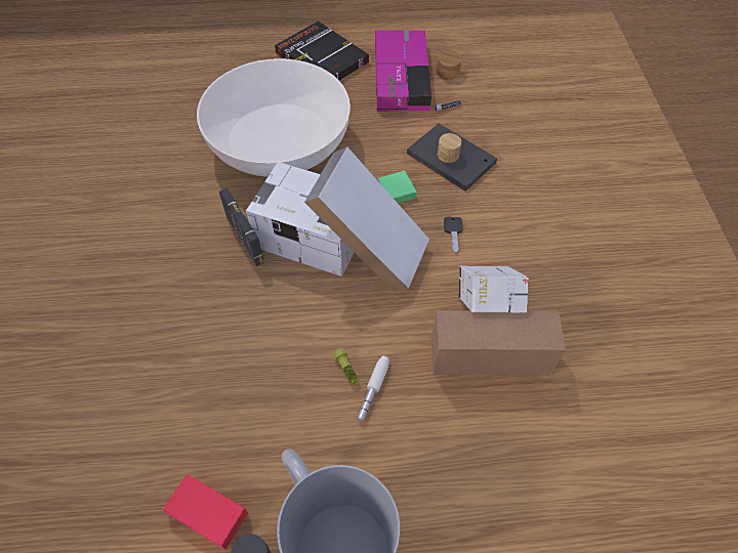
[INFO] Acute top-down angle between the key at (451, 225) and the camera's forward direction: 0 degrees
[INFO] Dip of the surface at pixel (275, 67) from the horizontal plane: 82 degrees
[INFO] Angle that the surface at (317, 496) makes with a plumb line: 3 degrees
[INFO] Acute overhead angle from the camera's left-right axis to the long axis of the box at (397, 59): 89 degrees
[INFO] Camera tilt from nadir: 33 degrees
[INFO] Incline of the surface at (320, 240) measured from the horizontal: 89 degrees
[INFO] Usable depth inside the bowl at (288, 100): 4.4 centimeters
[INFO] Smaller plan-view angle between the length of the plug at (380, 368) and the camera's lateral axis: 69 degrees
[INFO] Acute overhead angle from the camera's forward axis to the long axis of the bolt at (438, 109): 69 degrees
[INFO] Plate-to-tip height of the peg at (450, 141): 2.1 centimeters
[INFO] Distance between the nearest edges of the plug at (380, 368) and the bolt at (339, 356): 0.9 centimeters
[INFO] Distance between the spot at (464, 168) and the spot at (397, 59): 18.1 centimeters
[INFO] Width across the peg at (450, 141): 2.4 centimeters
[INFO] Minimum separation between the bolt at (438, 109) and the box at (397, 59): 0.5 centimeters
